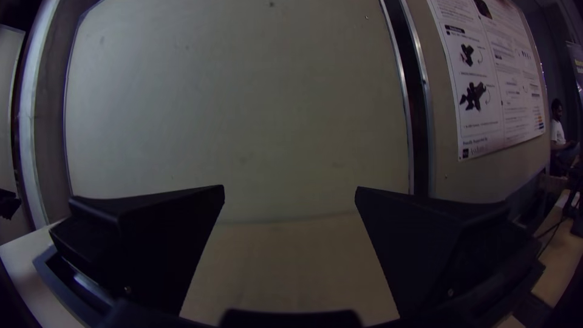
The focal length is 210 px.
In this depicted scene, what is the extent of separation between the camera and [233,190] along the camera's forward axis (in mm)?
572

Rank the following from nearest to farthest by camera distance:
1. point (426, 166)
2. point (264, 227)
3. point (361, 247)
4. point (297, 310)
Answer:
1. point (297, 310)
2. point (361, 247)
3. point (264, 227)
4. point (426, 166)

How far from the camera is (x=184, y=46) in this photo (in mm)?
571

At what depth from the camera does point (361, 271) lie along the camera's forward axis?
286 millimetres

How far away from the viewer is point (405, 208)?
63 millimetres

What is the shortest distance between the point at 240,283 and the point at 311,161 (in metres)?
0.366

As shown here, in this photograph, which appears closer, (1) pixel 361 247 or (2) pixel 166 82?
(1) pixel 361 247

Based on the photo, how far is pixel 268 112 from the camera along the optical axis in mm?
569

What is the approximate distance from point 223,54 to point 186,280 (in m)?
0.615

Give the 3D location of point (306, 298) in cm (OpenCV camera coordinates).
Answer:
(2.4, 23.7, 24.2)

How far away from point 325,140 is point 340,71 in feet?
0.669

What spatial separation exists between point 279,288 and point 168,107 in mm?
583

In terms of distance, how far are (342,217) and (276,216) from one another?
18.8 centimetres

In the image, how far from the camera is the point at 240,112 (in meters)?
0.570

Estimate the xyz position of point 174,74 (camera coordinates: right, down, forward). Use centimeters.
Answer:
(-37.0, -20.5, 57.2)

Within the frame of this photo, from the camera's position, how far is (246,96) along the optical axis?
0.570 meters

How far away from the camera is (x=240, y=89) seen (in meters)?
0.570

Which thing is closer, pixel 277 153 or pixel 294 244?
pixel 294 244

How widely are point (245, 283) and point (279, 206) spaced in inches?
11.59

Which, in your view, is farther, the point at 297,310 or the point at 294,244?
the point at 294,244

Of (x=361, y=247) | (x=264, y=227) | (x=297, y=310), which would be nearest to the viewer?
(x=297, y=310)

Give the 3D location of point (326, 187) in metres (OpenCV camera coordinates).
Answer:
(0.100, 0.138, 0.567)

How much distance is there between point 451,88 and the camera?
53.8 cm
